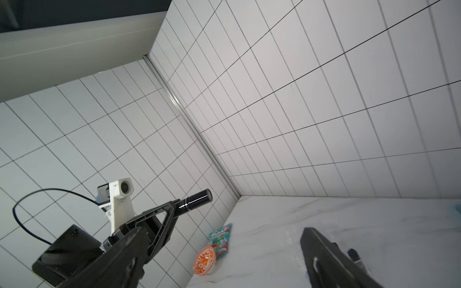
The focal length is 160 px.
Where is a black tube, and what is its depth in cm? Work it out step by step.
Location: (199, 199)
Edges: (176, 209), (211, 193)
Size in pixels = √((211 - 176)² + (209 - 193)²) = 38 px
True size ≈ 6.4 cm
Distance from the camera = focal length · true size / size in pixels = 160 · 6.4 / 38 = 26.9 cm
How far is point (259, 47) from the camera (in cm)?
52.4
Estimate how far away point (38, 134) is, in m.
0.564
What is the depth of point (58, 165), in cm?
58.2
